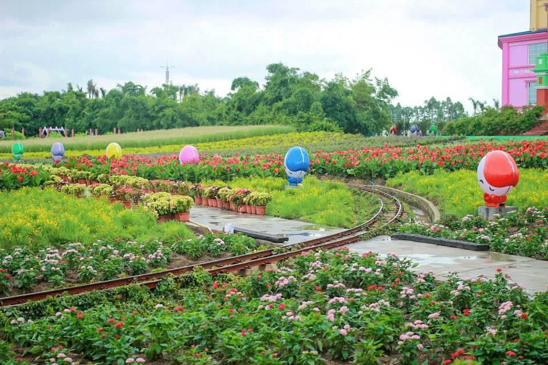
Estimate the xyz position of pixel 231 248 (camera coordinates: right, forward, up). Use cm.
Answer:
(-79, 1175, -122)

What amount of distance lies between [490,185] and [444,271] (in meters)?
5.44

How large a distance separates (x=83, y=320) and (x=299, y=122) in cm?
5525

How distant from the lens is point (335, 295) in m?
8.41

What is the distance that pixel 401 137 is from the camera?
1859 inches

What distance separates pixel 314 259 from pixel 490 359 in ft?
14.7

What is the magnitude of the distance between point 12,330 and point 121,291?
79.3 inches

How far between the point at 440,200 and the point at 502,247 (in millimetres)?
7157

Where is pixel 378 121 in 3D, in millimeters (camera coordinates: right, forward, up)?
(11801, 71688, 6951)

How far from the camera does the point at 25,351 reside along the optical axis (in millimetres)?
6602

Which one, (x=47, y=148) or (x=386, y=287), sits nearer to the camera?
(x=386, y=287)

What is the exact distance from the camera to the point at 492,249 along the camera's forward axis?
38.6ft

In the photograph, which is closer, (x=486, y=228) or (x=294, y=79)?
(x=486, y=228)

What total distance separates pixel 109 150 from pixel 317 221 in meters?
20.9

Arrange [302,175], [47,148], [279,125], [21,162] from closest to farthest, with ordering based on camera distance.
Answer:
[302,175] < [21,162] < [47,148] < [279,125]

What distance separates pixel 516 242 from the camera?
452 inches

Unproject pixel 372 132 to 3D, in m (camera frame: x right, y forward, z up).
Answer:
(10.85, 69.75, 5.51)

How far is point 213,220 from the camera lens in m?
16.7

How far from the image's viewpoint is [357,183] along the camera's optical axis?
2592 cm

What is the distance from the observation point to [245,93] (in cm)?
7469

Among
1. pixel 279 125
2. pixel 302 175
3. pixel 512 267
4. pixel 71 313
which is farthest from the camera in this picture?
pixel 279 125

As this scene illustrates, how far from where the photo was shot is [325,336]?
650 centimetres
